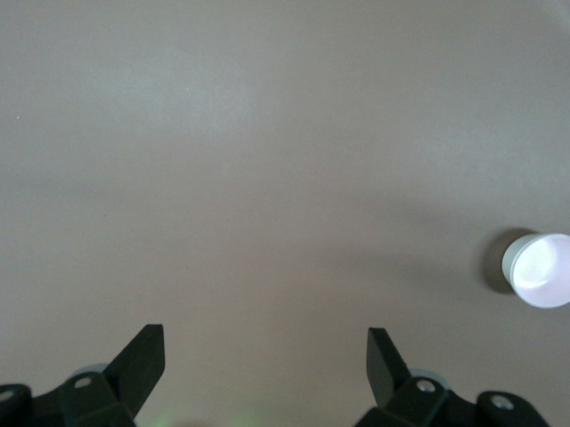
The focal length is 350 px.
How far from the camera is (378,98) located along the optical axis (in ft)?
1.760

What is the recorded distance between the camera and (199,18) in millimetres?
523

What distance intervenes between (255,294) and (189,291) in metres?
0.117

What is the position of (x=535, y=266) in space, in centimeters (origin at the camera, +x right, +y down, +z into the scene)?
(40.8, 8.1, 56.3)

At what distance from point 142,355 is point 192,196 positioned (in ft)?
1.526

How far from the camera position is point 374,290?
1.955 ft

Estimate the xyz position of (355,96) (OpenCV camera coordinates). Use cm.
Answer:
(10.6, -18.9, 53.7)

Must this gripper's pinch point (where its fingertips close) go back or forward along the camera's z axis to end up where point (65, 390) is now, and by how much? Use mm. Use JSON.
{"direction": "back", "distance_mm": 61}

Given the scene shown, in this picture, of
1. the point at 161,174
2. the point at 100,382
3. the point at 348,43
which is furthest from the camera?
the point at 161,174

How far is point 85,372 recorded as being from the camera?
0.367ft

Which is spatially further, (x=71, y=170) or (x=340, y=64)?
(x=71, y=170)

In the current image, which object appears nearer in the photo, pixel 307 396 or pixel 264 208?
pixel 264 208

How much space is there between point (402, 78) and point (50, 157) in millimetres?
586

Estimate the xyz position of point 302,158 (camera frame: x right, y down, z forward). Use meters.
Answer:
(0.024, -0.095, 0.558)

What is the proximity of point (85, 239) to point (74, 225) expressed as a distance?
0.098 feet

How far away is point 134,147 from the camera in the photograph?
1.850 feet

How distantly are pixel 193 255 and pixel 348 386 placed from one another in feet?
1.213

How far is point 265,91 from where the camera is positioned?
1.773ft

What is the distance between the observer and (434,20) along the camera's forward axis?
511mm

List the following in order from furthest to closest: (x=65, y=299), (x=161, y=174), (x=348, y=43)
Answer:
1. (x=65, y=299)
2. (x=161, y=174)
3. (x=348, y=43)

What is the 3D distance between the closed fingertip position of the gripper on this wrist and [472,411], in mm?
91

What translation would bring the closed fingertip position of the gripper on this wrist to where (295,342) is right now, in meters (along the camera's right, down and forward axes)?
(0.024, 0.164, 0.455)

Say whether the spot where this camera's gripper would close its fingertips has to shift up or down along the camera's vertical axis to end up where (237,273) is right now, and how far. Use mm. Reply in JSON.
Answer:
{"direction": "down", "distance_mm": 35}

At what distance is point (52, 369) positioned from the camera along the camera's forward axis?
649mm

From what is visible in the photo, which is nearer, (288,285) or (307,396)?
(288,285)

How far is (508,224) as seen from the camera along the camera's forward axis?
566 millimetres

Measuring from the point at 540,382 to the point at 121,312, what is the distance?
0.762 m
